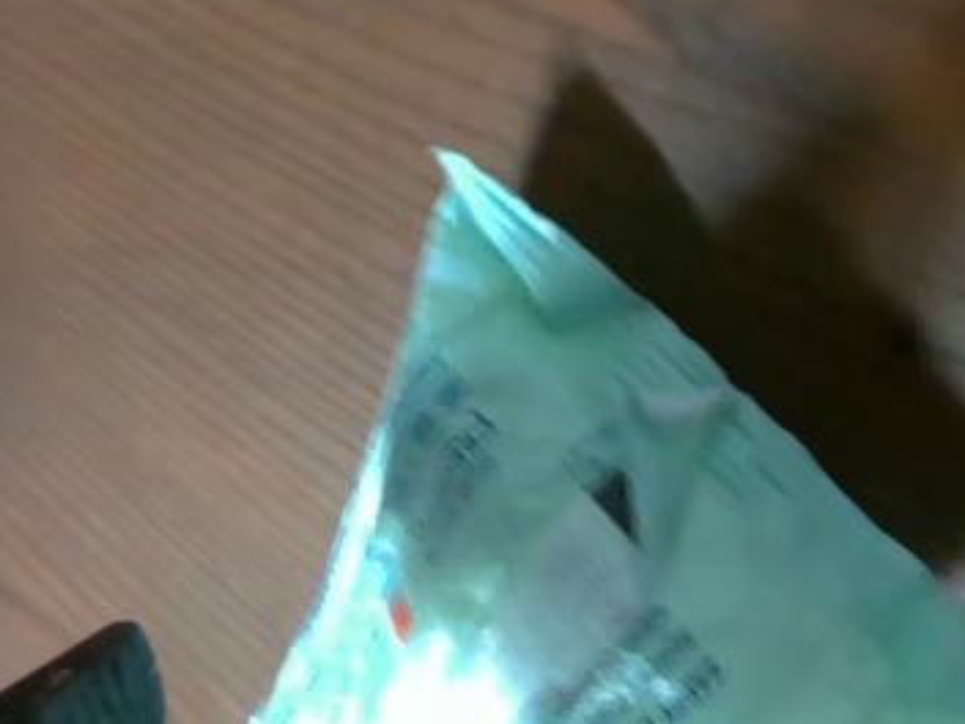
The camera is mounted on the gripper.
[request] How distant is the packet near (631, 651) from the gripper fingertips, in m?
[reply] 0.015 m
